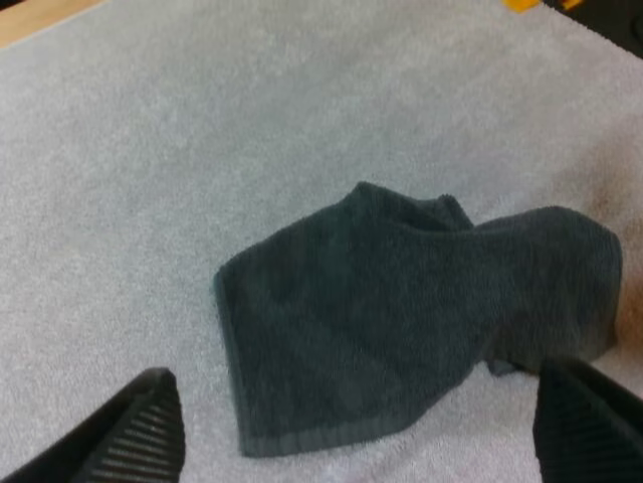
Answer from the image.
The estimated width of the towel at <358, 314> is 0.147 meters.
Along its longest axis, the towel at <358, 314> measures 0.272 meters.
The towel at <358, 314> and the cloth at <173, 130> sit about 0.236 meters from each other.
